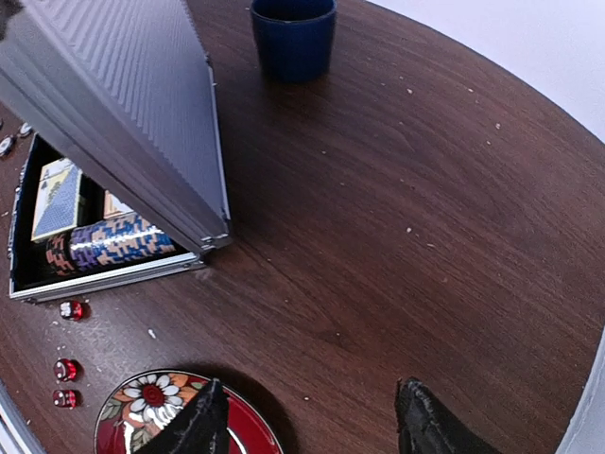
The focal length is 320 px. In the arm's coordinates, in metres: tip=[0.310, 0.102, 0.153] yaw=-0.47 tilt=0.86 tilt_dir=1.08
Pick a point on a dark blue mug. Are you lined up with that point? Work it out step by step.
Dark blue mug: at (293, 28)
Spot straight below the gripper: (308, 380)
Offset right in the picture: about -0.011 m
Offset up in the picture: about 0.286 m
Picture right, in the arm's axes = (cos(yaw), sin(yaw)) = (cos(-0.47), sin(-0.47)) = (0.892, -0.453)
Picture up, in the arm's axes = (-sin(yaw), cos(yaw)) = (0.453, 0.892)
Move = offset right * picture right + offset up * picture up = -0.011 * (0.892, -0.453) + 0.286 * (0.453, 0.892) = (0.120, 0.260) m
Target = tip + move = (0.310, 0.102) + (0.120, 0.260) = (0.430, 0.362) m
Length of the move = sqrt(0.120^2 + 0.260^2) = 0.286 m
Lined up (within 0.02 m)? 0.286 >= 0.02, so no
